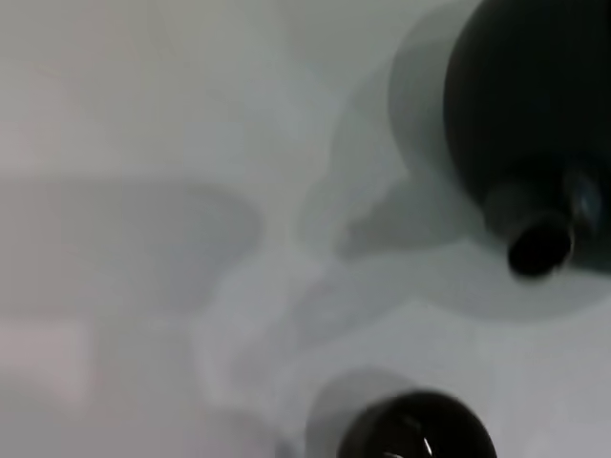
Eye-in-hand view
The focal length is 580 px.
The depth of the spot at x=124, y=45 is 22.4 cm.
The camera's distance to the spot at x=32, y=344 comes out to 18.7 cm.
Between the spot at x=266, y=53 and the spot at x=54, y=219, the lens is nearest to the spot at x=54, y=219.
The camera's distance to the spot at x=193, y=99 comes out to 22.3 cm.
